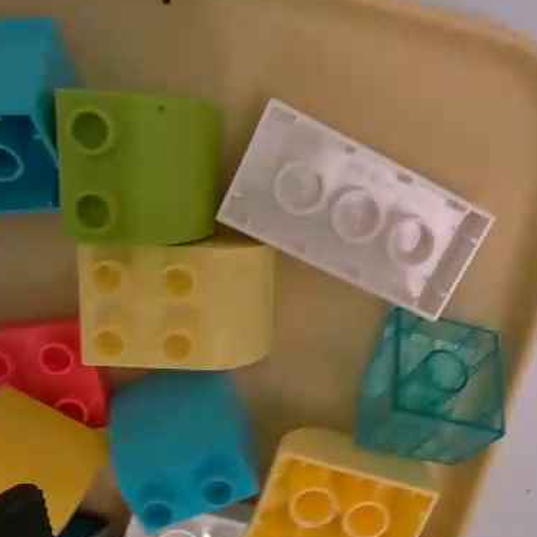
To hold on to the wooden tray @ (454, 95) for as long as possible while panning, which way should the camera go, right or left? right
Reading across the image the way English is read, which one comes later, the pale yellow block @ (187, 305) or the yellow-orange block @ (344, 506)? the yellow-orange block
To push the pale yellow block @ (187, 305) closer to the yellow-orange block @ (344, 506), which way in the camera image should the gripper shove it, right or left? right
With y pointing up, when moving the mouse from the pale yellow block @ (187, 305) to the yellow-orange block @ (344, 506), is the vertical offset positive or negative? negative
